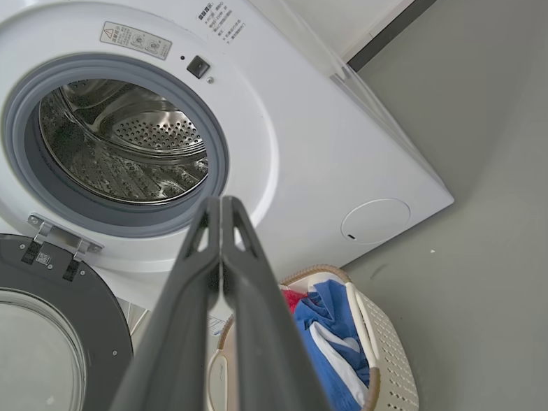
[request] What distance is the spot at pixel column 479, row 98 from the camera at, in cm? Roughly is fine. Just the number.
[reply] 71
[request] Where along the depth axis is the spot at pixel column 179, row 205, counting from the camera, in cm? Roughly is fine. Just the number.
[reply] 61
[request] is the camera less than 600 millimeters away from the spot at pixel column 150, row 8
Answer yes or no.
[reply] Yes.
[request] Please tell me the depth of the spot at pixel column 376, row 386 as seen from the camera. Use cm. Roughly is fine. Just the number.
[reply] 43
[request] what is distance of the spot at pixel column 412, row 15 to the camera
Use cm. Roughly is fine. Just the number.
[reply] 95
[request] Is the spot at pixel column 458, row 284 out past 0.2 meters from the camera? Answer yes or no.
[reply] Yes.
